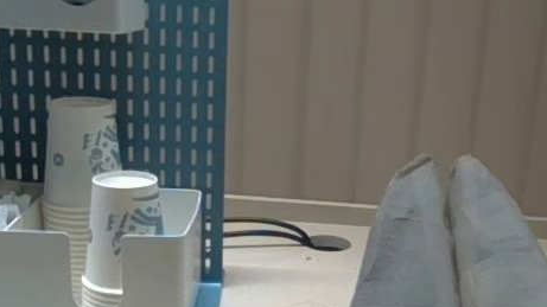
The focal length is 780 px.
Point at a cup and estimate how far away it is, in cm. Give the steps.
Location: (125, 189)
Edge pixels: (91, 228), (163, 233)
Span in the image = √((163 − 91)² + (233 − 228)²) = 72 px
Actual span ≈ 5.6 cm
Depth = focal length × actual span / span in the image = 780 × 5.6 / 72 = 60.7 cm
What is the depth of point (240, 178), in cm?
101.9
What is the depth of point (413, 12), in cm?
95.7
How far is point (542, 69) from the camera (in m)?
0.98
